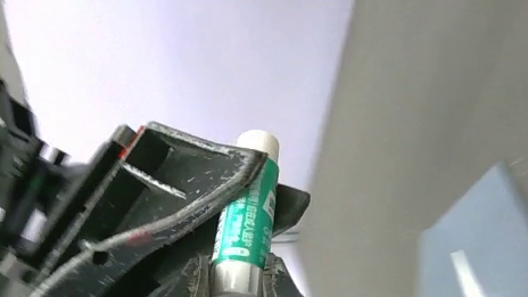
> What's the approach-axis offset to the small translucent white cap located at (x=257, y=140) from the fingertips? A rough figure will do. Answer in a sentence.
The small translucent white cap located at (x=257, y=140) lies ahead of the gripper tips, along the gripper axis, by 5 centimeters.
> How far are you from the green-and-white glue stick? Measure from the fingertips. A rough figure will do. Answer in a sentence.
The green-and-white glue stick lies roughly 1 centimeter from the fingertips.
